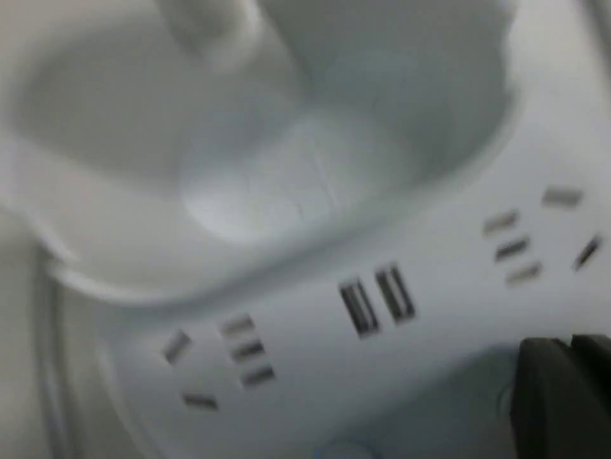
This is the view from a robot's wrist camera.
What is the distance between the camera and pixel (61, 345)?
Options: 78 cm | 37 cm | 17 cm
17 cm
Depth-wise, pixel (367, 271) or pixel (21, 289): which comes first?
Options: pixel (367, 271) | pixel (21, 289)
pixel (367, 271)
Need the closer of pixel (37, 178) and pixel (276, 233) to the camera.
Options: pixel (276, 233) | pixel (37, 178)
pixel (37, 178)
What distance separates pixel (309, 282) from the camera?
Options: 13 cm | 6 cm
13 cm
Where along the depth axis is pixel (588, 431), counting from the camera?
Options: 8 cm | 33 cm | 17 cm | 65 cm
8 cm
